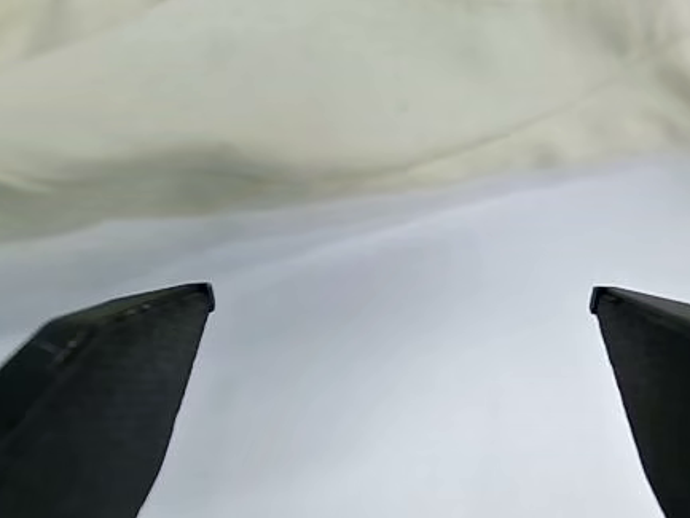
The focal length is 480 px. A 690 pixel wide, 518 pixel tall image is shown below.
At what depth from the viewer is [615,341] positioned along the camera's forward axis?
3.37 inches

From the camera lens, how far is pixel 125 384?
0.077 metres

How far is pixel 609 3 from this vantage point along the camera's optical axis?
144 mm

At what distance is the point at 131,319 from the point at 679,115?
0.546ft

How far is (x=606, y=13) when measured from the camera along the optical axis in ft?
0.475

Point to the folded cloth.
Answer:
(376, 47)

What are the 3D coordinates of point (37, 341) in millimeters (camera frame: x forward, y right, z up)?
(70, -40, -11)

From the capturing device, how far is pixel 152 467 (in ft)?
0.277

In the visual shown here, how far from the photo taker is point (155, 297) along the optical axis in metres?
0.089

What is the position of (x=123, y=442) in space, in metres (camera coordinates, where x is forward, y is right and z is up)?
(0.076, -0.032, -0.027)

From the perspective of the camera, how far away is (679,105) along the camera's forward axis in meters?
0.146

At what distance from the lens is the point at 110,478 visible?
0.073m
